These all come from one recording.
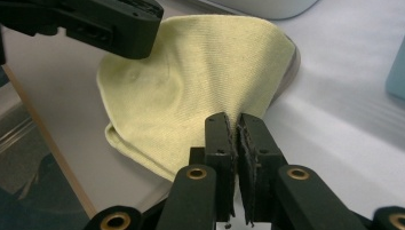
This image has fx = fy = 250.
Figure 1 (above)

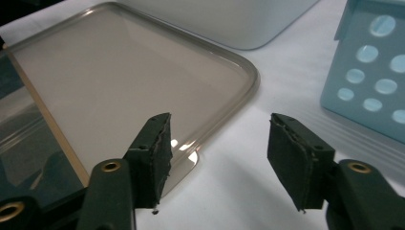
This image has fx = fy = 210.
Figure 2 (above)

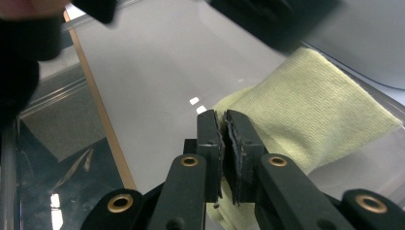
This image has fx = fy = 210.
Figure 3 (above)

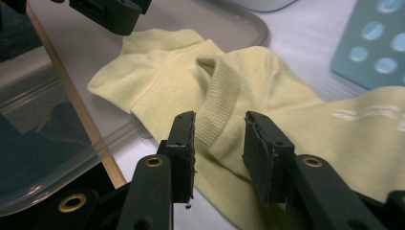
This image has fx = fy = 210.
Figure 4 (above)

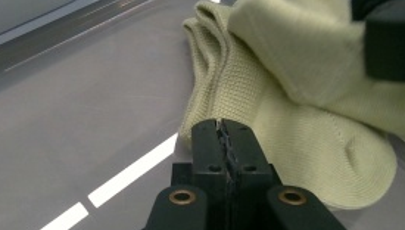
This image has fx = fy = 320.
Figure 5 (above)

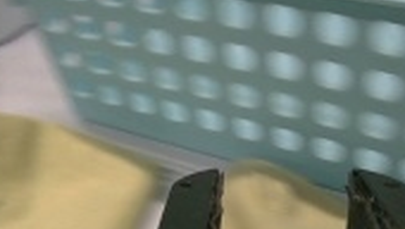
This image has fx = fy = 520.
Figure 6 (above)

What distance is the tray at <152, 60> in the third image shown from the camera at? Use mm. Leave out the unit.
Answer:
196
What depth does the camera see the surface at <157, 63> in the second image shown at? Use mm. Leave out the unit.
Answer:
221
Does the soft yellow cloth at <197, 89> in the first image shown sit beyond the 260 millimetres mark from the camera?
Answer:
no
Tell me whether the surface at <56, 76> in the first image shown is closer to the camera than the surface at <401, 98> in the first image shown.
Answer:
no
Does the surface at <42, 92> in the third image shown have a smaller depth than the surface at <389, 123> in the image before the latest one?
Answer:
no
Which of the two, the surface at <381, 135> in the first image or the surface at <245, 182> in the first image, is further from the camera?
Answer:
surface at <381, 135> in the first image
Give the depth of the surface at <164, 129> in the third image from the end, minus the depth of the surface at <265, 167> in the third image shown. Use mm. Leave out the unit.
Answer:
45
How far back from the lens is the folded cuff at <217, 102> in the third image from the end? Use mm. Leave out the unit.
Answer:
104
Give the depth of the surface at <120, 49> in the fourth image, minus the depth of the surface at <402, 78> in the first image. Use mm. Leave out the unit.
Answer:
74
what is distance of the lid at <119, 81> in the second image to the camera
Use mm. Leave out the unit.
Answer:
212
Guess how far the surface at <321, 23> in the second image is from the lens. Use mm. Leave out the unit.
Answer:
224
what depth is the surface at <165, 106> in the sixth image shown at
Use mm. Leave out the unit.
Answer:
200
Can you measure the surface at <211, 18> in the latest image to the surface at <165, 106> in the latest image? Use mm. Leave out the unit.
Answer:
50
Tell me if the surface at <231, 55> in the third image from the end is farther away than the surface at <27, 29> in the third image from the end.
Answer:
no
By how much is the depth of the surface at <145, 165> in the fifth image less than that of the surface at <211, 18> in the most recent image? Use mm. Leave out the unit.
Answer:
44
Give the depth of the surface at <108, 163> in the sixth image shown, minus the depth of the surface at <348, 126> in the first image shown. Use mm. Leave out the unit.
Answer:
67
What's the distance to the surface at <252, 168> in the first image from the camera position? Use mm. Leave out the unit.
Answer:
76
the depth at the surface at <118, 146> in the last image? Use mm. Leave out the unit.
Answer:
221
